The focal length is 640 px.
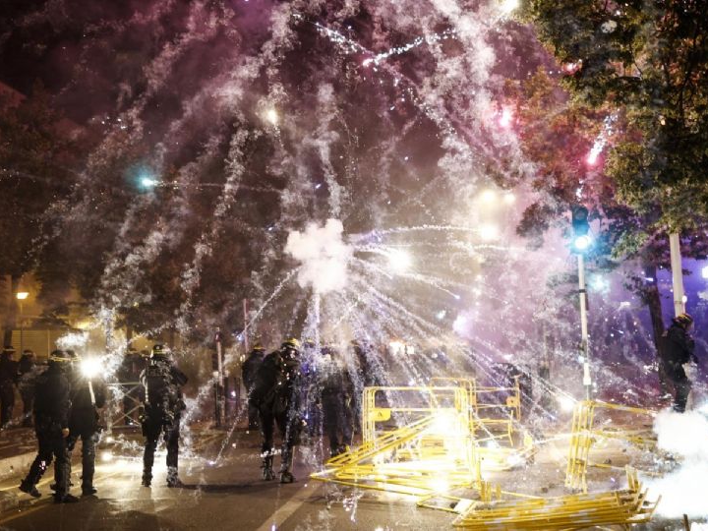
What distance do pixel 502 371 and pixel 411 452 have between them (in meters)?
8.60

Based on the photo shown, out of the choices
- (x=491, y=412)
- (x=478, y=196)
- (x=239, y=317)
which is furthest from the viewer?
(x=478, y=196)

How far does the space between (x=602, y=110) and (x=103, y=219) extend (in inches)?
665

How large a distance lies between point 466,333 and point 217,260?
27419mm

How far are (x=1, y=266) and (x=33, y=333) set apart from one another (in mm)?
9361

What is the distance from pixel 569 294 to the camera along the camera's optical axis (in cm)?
1700

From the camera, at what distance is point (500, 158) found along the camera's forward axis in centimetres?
1711

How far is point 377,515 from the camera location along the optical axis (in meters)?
7.33

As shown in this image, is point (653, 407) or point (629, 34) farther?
point (653, 407)

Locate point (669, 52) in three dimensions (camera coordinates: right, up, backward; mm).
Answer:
(4017, 2714, -7931)

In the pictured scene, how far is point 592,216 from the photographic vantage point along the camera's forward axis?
16.1 m

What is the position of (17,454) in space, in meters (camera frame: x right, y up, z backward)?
(-6.18, -3.49, -12.14)

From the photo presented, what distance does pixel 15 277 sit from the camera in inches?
882

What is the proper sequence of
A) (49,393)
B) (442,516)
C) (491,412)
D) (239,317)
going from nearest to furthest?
(442,516), (49,393), (491,412), (239,317)

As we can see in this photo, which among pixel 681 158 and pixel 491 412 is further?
pixel 491 412

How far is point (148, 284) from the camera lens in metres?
23.0

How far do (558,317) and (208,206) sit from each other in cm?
1777

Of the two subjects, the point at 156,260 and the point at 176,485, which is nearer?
the point at 176,485

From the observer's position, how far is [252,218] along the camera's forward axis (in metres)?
27.9

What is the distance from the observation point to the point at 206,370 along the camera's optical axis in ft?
90.4

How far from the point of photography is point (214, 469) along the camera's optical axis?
10711mm

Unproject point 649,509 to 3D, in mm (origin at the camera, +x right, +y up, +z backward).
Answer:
(2750, -2276, -5801)

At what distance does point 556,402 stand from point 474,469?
9.32 metres
